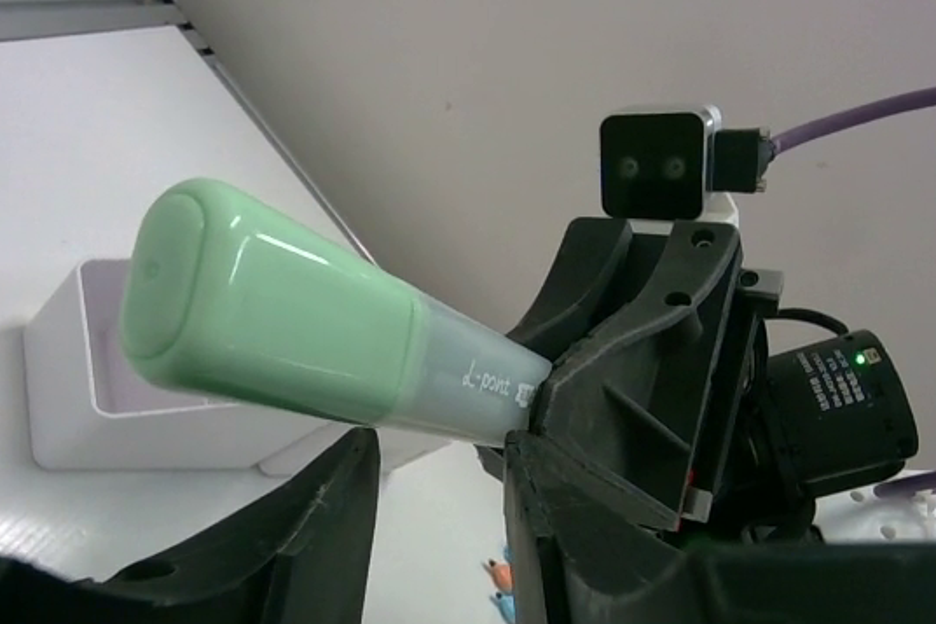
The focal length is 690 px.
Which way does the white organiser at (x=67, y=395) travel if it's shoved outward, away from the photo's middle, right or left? left
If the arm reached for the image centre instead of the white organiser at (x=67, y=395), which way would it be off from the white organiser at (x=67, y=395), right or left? right
